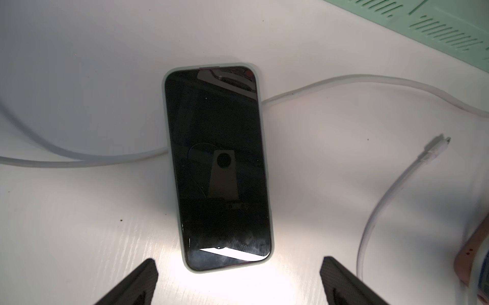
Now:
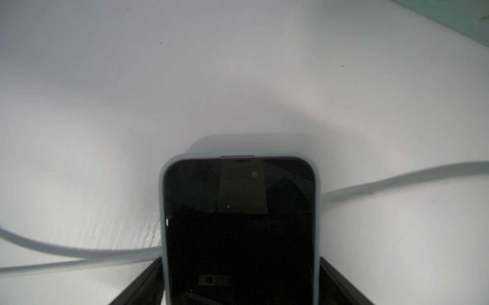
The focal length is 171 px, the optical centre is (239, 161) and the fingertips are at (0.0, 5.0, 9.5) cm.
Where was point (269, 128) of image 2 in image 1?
[225, 59]
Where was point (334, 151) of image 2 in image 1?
[266, 72]
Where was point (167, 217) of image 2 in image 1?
[168, 104]
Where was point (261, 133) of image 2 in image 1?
[220, 62]
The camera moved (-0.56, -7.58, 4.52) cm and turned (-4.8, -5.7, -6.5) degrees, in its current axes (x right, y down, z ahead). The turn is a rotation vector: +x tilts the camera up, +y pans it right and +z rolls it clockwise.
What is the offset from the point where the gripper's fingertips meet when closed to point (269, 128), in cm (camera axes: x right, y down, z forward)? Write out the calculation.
In image 1: (225, 59)
Lens distortion: small, but non-square pixels can throw off triangulation
Depth ≈ 9.0 cm
Right of the camera = (x - centre x) × depth / focal length = (269 - 239) × 9.0 / 171 = 1.6 cm
Down from the camera = (y - centre y) × depth / focal length = (128 - 161) × 9.0 / 171 = -1.7 cm
Offset = (right, down, depth) - fingertips = (1.6, -1.7, 9.0) - (0.0, 5.0, 9.5) = (1.6, -6.7, -0.5) cm
Would closing now pinch that exact spot? no
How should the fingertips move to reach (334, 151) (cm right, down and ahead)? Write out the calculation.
In image 1: (266, 72)
Lens distortion: small, but non-square pixels can throw off triangulation
Depth ≈ 9.2 cm
Right of the camera = (x - centre x) × depth / focal length = (334 - 239) × 9.2 / 171 = 5.1 cm
Down from the camera = (y - centre y) × depth / focal length = (151 - 161) × 9.2 / 171 = -0.5 cm
Offset = (right, down, depth) - fingertips = (5.1, -0.5, 9.2) - (0.0, 5.0, 9.5) = (5.1, -5.5, -0.3) cm
Would closing now pinch that exact spot? no
